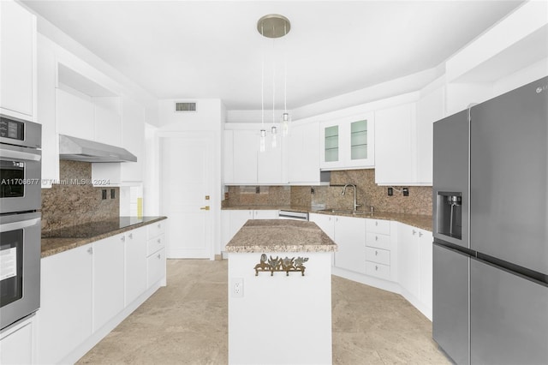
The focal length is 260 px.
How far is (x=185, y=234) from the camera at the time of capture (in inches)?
179

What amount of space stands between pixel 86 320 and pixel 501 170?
2.93m

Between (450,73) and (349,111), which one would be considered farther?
(349,111)

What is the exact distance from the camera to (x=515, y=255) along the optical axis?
1.36 meters

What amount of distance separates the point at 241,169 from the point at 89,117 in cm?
263

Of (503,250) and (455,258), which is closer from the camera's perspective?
(503,250)

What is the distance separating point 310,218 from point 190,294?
200cm

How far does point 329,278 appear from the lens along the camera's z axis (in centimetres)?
173

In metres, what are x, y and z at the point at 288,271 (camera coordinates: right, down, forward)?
(0.09, 0.57, 1.70)

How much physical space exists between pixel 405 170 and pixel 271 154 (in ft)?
7.45

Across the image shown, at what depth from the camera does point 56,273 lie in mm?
1736

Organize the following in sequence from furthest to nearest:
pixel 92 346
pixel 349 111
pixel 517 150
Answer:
pixel 349 111, pixel 92 346, pixel 517 150

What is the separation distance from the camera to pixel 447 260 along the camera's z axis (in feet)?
6.27

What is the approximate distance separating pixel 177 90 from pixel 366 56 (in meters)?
2.78

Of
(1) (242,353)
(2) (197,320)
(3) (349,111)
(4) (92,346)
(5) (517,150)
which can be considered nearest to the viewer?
(5) (517,150)

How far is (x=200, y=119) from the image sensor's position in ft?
14.9

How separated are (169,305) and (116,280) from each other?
0.75 metres

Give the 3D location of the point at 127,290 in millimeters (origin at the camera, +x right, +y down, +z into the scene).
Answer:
(-1410, 1040, 2529)

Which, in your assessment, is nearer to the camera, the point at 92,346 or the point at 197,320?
the point at 92,346

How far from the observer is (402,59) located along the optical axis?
3037mm

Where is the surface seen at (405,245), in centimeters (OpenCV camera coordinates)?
(147, 70, 294)

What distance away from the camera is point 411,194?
11.5 feet

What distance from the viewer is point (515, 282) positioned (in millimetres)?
1349
